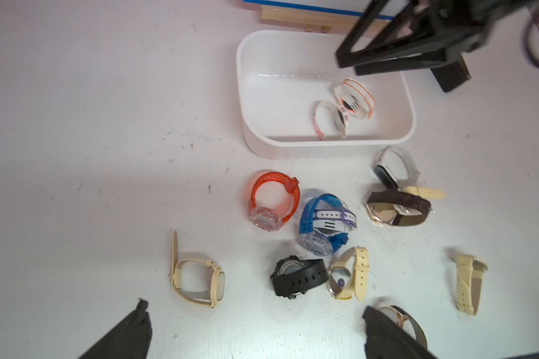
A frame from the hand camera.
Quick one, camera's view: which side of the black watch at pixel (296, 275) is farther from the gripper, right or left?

Right.

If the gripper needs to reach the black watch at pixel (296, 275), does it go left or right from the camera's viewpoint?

Right.

